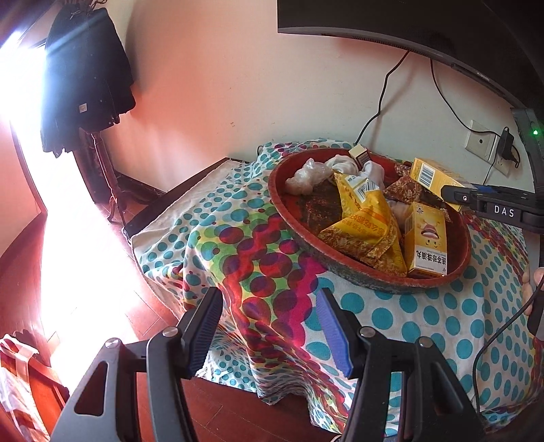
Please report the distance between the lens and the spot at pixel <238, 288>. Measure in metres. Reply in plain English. The distance from the camera to the spot at pixel <238, 288> is 0.199 meters.
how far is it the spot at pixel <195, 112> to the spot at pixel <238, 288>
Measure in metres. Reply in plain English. A string stretched from the spot at pixel <195, 112> to the spot at pixel <238, 288> would measure 0.805 meters.
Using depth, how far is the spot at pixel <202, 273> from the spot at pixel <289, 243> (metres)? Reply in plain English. The spot at pixel <202, 273> and the spot at pixel <289, 243> are 0.123 meters apart.
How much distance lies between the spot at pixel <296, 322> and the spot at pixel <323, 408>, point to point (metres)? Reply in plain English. Between the spot at pixel <296, 322> and the spot at pixel <323, 408>, the distance is 0.287 meters.
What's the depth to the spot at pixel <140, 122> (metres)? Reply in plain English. The distance from the camera to the spot at pixel <140, 122> comes out to 0.948 meters.
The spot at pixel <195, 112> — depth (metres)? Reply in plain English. The image puts the spot at pixel <195, 112> at a depth of 0.712 meters.
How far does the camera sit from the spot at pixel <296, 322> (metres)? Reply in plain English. The camera sees the spot at pixel <296, 322> at a depth of 0.170 meters.
